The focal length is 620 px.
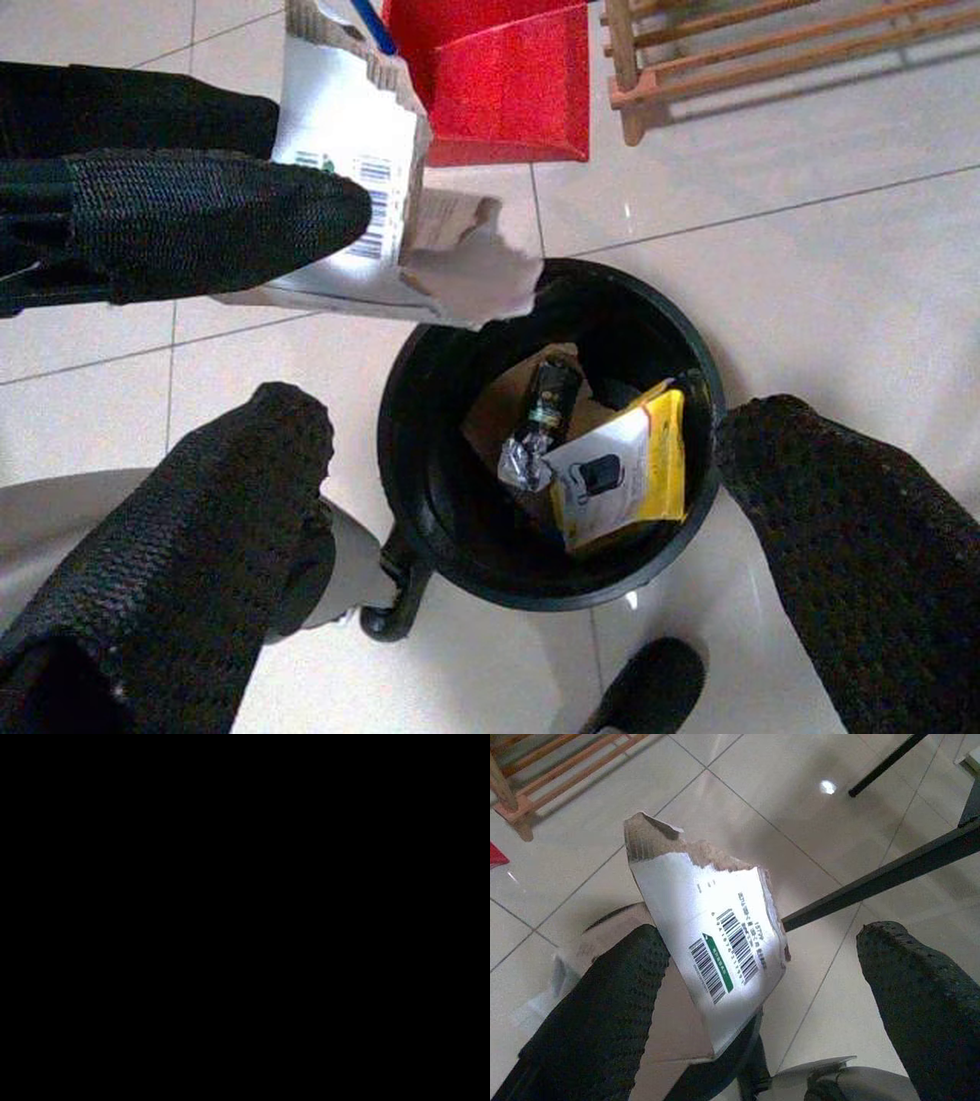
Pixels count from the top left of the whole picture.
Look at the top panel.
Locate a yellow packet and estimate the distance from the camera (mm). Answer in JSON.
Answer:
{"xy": [621, 475], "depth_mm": 556}

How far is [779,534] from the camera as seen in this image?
0.087 m

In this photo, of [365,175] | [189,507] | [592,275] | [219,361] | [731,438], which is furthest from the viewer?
[219,361]

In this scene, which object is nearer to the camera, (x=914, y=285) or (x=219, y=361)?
(x=914, y=285)

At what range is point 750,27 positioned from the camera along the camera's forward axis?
2.235ft

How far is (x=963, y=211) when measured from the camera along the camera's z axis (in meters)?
0.604

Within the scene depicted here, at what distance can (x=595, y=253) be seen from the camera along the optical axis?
71.1cm

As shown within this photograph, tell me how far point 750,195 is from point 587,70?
0.259 meters

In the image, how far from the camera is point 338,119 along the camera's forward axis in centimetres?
17.2

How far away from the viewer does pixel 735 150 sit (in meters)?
0.683

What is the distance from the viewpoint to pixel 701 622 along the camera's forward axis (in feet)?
1.974

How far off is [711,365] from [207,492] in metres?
0.462

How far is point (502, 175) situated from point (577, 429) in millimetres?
341

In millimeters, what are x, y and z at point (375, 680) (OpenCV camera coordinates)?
(-122, 348, 679)

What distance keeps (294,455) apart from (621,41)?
0.655m

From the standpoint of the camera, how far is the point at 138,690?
5.7 centimetres

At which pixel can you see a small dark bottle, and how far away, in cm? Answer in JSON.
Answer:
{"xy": [548, 400], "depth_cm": 62.0}

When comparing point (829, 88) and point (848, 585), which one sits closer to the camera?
point (848, 585)

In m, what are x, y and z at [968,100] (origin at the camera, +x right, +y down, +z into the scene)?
(0.484, -0.266, 0.618)
